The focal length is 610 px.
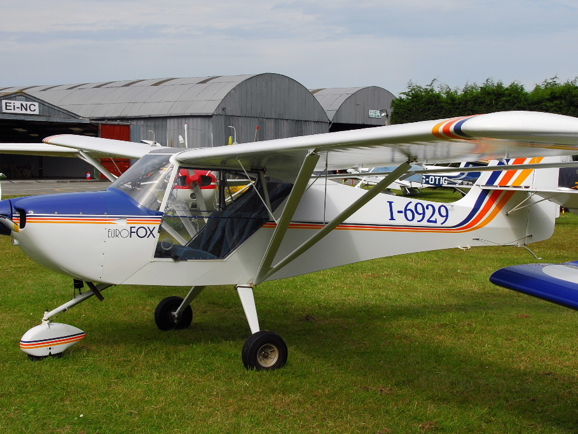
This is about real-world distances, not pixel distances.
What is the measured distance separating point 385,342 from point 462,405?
5.62 feet

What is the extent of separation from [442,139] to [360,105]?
41.2 metres

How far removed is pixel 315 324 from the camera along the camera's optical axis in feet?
22.7

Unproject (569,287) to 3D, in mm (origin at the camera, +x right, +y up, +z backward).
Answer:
(1760, -445, -3812)

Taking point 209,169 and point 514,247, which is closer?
point 209,169

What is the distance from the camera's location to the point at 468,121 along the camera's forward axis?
3.35m

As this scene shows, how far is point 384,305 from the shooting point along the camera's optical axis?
7817 millimetres

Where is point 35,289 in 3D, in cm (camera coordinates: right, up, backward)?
(-341, -97, -842)

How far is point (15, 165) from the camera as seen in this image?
1615 inches

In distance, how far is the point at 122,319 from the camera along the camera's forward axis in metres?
6.96

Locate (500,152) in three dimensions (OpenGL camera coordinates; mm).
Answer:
(1473, 449, -4216)

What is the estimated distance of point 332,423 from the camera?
4.23 metres

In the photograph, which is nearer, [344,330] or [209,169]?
[209,169]

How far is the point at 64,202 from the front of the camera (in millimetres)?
5043

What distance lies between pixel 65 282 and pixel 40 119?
25.7 meters

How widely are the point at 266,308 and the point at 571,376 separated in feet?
11.7

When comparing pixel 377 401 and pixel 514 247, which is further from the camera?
pixel 514 247

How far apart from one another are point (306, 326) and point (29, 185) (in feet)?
87.8

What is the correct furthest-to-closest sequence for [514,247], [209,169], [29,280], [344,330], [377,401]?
[514,247]
[29,280]
[344,330]
[209,169]
[377,401]

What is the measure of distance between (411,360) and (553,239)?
9.60 m

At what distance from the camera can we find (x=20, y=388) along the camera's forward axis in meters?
4.84

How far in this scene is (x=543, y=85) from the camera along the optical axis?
94.8 ft

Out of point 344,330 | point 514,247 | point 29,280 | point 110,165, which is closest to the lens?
point 344,330
